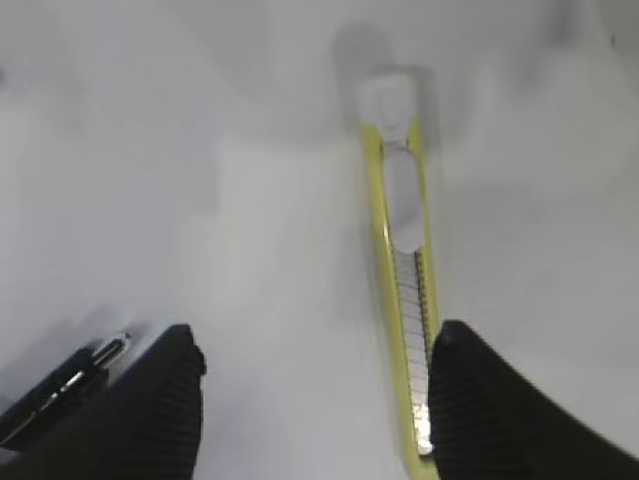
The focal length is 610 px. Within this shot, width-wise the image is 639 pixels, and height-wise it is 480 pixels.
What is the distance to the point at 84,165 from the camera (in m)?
0.16

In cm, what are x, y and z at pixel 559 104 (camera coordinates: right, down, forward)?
(6.6, -3.7, 17.0)

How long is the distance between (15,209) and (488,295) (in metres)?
0.13

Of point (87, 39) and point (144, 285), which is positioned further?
point (144, 285)

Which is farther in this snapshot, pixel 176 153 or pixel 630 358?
pixel 630 358

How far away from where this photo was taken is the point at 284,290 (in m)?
0.17

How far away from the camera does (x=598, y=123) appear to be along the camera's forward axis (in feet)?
0.57

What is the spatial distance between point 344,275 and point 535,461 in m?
0.10

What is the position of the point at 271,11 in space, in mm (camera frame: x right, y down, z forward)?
(-12, -57, 151)

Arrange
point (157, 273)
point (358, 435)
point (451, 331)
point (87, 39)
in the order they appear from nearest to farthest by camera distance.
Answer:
point (451, 331) → point (87, 39) → point (157, 273) → point (358, 435)

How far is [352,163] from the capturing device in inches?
6.53

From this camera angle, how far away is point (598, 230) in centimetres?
18.4

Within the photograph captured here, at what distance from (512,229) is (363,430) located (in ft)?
0.25

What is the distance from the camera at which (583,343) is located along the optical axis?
0.20 meters

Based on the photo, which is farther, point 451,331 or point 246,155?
point 246,155

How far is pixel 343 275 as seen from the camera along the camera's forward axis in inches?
6.93

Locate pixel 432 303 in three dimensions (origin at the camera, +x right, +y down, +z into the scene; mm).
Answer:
(33, 18, 180)

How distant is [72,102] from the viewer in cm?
15.1

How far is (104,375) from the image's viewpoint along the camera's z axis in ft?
0.56

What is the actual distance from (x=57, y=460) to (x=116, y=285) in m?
0.10

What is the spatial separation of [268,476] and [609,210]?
130mm

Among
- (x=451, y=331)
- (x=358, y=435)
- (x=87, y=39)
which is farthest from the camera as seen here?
(x=358, y=435)

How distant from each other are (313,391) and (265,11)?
0.11m
